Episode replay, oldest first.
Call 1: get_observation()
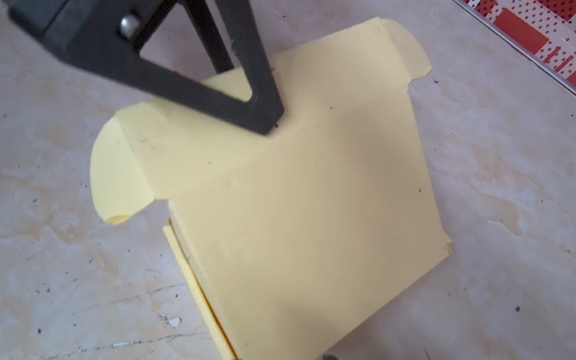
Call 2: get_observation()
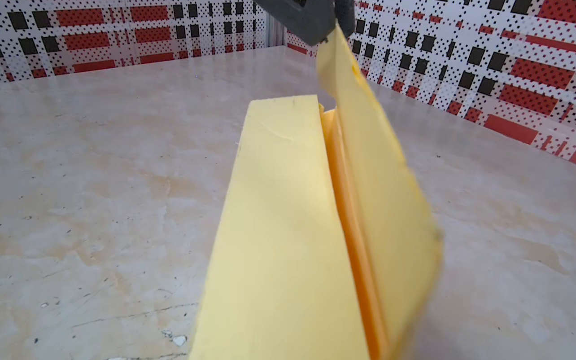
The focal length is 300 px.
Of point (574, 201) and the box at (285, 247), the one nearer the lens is the box at (285, 247).
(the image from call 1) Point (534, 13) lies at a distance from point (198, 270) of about 50.7 cm.
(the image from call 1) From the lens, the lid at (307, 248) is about 14.9 cm away.
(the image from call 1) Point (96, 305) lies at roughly 18.2 cm from the camera.
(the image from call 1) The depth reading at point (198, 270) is 12.6 cm.
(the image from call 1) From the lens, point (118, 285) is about 19.0 cm away.
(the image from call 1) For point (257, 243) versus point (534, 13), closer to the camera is point (257, 243).
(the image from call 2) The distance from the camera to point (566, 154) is 42.6 cm.
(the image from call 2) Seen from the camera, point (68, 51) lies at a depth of 52.1 cm.
